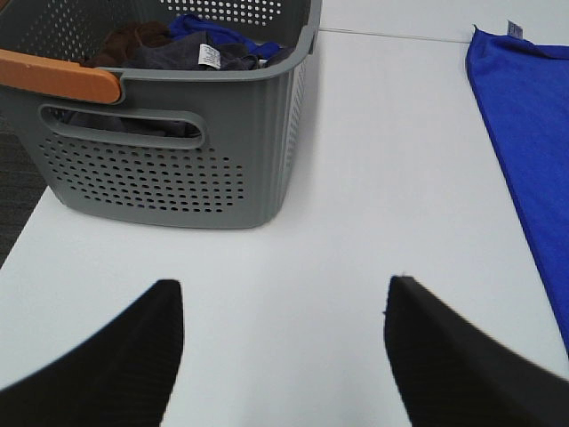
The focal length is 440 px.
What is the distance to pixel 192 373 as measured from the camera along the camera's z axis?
13.66 inches

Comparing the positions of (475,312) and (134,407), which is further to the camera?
(475,312)

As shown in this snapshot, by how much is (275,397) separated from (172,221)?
18.2cm

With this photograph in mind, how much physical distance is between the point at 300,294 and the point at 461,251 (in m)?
0.167

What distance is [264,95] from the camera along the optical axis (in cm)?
29.8

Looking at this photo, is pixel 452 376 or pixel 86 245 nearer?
pixel 452 376

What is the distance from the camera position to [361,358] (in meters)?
0.360

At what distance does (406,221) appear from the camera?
17.78 inches

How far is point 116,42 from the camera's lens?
0.534 meters

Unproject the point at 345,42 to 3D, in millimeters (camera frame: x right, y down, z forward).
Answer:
(95, -229, 666)

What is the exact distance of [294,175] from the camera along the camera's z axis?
0.486m

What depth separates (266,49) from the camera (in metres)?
0.580

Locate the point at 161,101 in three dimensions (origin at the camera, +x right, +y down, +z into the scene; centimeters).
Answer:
(-8.3, -6.3, 30.0)

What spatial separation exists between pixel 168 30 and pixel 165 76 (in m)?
0.342

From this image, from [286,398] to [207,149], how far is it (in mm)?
200

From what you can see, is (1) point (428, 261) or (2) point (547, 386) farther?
(1) point (428, 261)

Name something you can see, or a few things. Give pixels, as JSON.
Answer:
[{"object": "grey perforated plastic basket", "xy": [179, 133]}]

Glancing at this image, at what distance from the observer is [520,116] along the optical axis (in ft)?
1.857
